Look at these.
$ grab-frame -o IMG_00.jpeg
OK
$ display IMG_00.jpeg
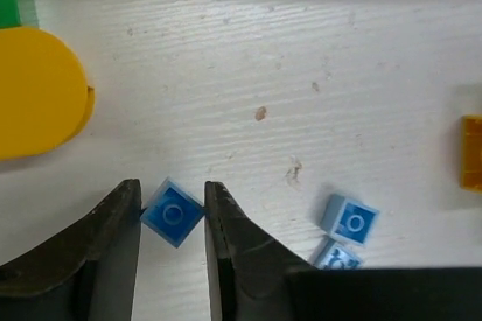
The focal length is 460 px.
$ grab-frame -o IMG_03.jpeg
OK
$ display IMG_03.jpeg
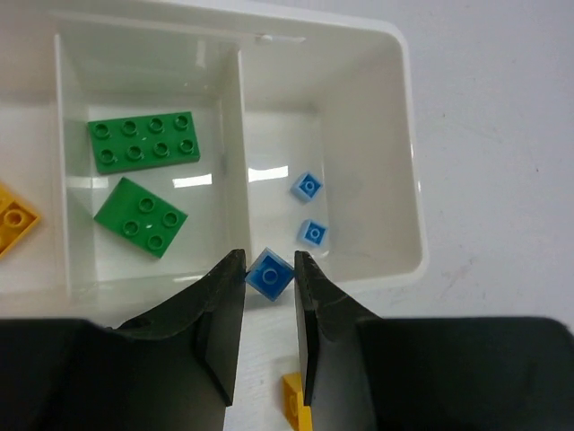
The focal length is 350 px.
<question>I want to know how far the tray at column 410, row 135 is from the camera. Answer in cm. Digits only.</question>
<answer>18.9</answer>
